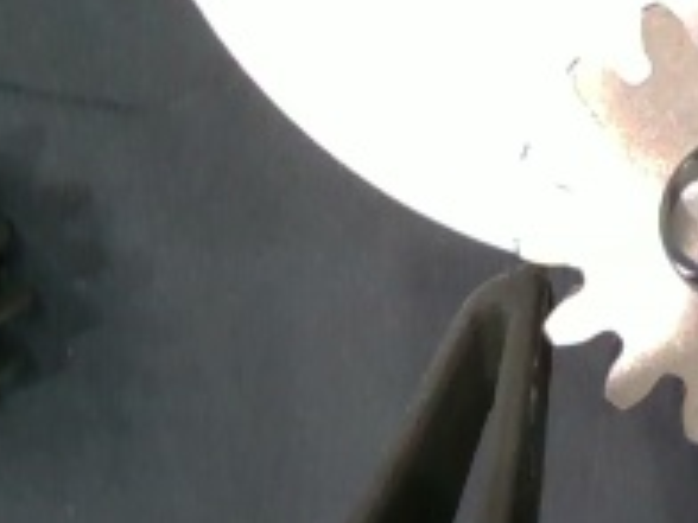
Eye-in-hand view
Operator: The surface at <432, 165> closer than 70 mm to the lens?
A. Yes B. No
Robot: B
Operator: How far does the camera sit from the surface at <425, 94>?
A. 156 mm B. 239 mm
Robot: A
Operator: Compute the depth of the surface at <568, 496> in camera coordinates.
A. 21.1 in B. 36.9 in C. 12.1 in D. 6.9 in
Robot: D
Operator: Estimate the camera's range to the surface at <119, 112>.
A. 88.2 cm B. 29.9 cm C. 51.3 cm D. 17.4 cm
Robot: D
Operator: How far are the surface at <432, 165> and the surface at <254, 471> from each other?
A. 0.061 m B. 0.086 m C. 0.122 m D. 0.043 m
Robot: A
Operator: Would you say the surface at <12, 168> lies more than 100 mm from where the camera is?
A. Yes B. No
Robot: A
